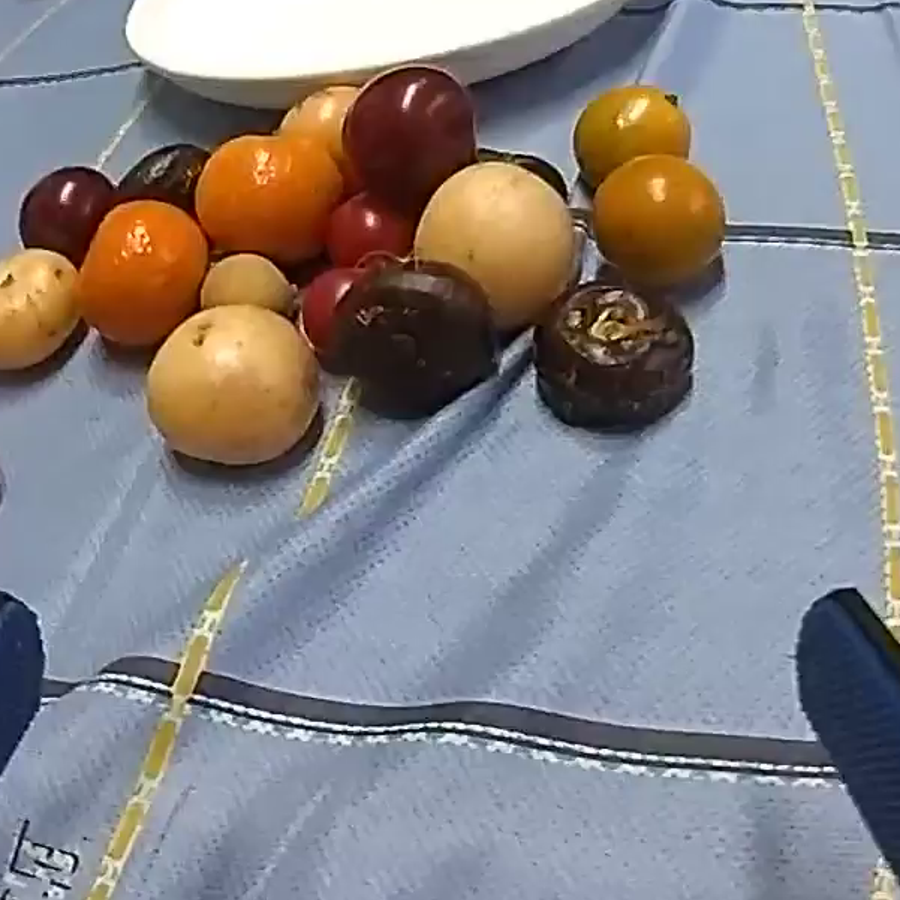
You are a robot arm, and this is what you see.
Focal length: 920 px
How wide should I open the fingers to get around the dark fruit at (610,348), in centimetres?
around 4.1 centimetres
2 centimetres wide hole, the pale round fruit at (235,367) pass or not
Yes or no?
no
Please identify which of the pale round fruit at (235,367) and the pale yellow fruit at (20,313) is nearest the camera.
the pale round fruit
